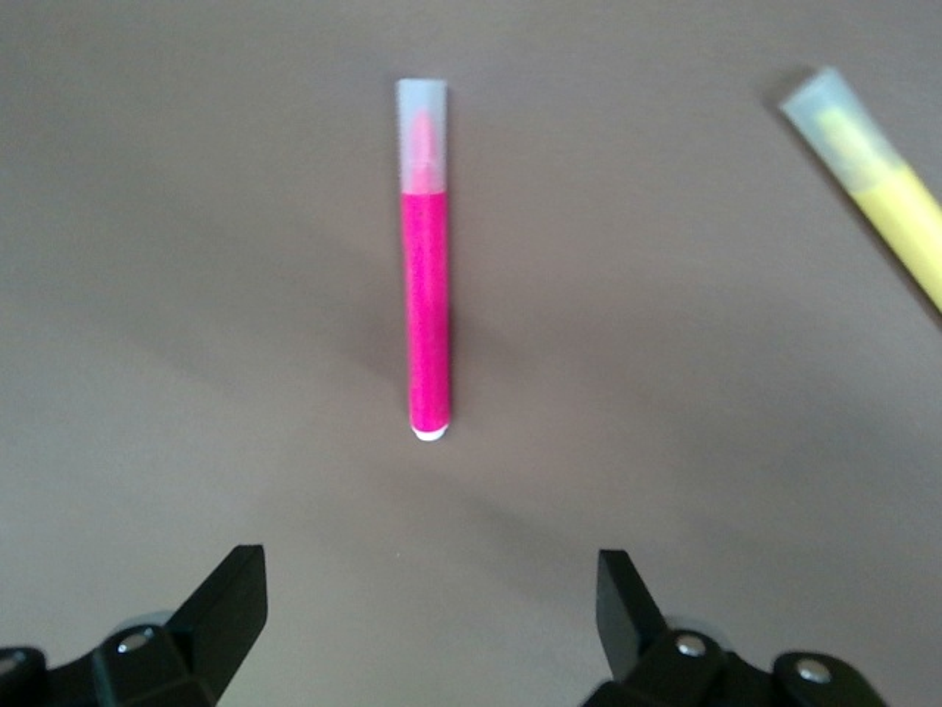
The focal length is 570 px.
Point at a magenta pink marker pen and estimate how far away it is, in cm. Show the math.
Position in the image: (423, 265)
Edge pixels: (421, 78), (426, 440)
Span in pixels = √((426 − 421)² + (440 − 78)²) = 362 px
Actual span ≈ 13.3 cm
Distance = focal length × actual span / span in pixels = 570 × 13.3 / 362 = 20.9 cm
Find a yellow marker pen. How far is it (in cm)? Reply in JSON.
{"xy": [882, 161], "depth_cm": 16.8}
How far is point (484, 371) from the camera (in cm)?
22.3
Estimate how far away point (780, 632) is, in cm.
24.7
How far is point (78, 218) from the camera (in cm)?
22.9
